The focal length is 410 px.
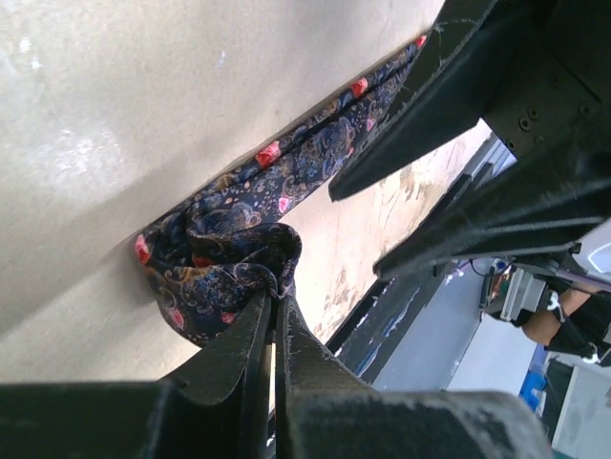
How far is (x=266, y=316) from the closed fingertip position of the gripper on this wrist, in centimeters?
2.9

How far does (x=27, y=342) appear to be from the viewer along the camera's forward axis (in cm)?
13.7

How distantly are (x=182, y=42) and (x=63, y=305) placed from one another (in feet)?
0.343

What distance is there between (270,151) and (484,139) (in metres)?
0.463

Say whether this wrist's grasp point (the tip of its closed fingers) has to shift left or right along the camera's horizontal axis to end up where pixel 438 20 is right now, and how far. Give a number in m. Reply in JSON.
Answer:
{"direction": "right", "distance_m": 0.056}

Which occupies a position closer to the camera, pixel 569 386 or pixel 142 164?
pixel 142 164

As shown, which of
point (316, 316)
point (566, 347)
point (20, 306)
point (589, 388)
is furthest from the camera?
point (589, 388)

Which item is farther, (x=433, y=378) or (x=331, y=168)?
(x=433, y=378)

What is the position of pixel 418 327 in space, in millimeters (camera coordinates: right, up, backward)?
(148, -128, -543)

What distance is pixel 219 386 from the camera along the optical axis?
2.70 inches

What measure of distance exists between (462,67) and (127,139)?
11.9 cm

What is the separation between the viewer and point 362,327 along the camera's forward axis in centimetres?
38.7

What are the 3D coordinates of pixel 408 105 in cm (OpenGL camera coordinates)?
(3.7, 4.4, -14.8)

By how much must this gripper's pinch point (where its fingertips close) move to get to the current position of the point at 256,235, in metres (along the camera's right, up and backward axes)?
(-0.008, 0.023, -0.007)

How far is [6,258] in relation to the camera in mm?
124

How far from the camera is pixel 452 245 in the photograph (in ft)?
0.476

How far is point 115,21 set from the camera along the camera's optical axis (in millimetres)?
130

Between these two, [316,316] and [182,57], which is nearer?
[182,57]

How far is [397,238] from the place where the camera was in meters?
0.405

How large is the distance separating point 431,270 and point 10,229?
0.464 m

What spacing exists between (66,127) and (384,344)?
391mm

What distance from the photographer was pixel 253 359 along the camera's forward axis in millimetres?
87

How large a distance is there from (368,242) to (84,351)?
0.241 m

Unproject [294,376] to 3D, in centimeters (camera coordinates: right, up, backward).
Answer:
(-0.2, -2.7, -7.5)

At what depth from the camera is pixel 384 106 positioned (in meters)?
0.270

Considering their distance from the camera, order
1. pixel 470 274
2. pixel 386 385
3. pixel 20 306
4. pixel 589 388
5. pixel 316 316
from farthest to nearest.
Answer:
pixel 589 388
pixel 470 274
pixel 386 385
pixel 316 316
pixel 20 306

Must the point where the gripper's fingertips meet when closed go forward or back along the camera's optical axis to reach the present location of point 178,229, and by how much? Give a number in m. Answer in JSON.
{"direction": "forward", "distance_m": 0.019}
